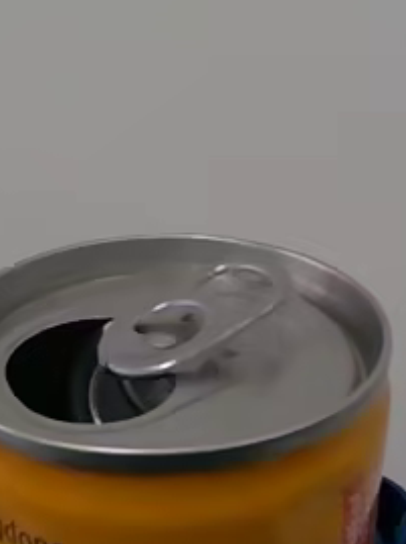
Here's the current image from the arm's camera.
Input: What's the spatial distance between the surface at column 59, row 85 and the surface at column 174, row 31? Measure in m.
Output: The distance of the surface at column 59, row 85 from the surface at column 174, row 31 is about 0.033 meters.
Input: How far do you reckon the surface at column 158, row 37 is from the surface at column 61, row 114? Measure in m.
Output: The actual distance between the surface at column 158, row 37 and the surface at column 61, row 114 is close to 0.032 meters.
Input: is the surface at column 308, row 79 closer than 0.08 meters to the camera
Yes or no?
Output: no
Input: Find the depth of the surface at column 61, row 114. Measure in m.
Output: The surface at column 61, row 114 sits 0.196 meters from the camera.
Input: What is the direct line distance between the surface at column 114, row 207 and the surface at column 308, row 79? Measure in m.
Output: The vector from the surface at column 114, row 207 to the surface at column 308, row 79 has a length of 0.058 meters.
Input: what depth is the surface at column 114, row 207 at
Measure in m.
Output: The surface at column 114, row 207 appears at a camera distance of 0.200 meters.
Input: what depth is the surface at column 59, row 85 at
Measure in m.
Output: Judging by eye, the surface at column 59, row 85 is 0.193 meters from the camera.
